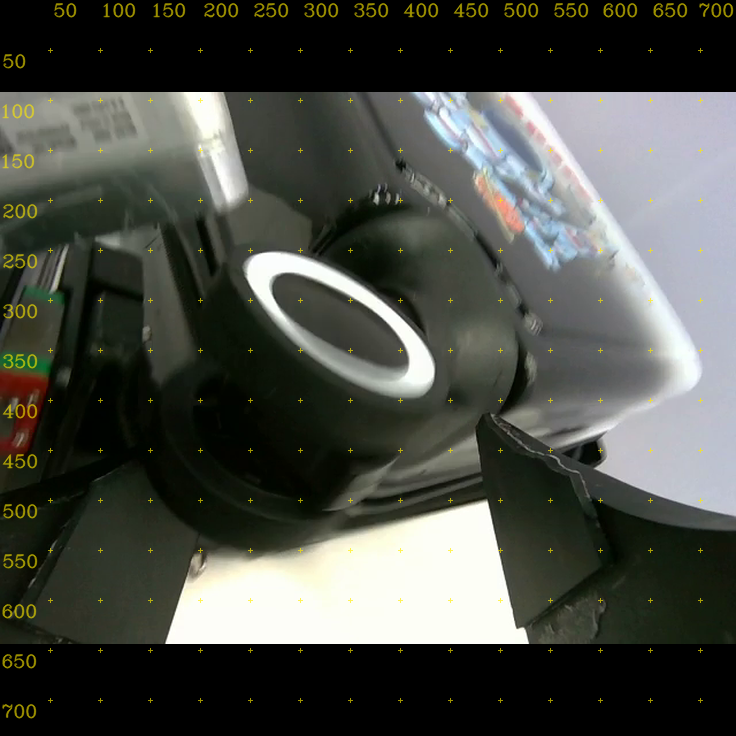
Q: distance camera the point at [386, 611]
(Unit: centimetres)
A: 34 centimeters
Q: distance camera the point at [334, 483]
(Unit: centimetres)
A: 10 centimeters
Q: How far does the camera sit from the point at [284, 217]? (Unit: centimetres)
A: 19 centimeters
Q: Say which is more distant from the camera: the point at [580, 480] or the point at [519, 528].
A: The point at [519, 528]
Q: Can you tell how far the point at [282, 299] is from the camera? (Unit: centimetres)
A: 9 centimeters
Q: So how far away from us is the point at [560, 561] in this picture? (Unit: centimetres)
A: 9 centimeters
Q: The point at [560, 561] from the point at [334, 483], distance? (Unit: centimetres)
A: 5 centimeters
